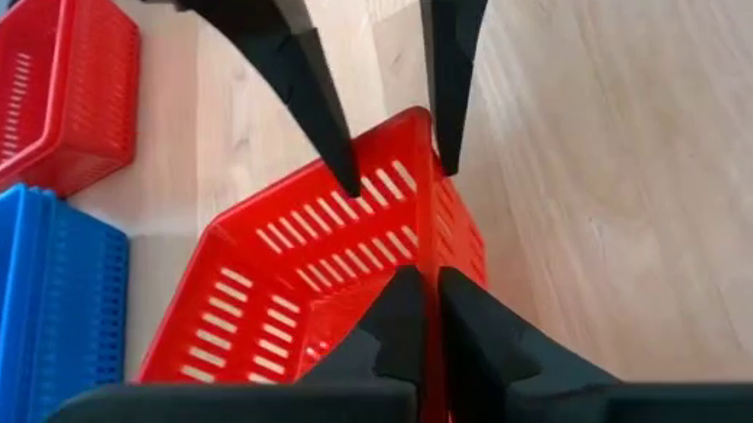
**Seen through the back of a slide of this image, which side holds the blue basket located at (25,303), right or left?**
right

**After a pan to centre the blue basket located at (25,303) that stops halfway, on which side of centre does the blue basket located at (25,303) remain, left or right?**
left

**Which side of the red basket located at (54,133) do I nudge, right or left, so it ends up closer to the middle of the image?**
left

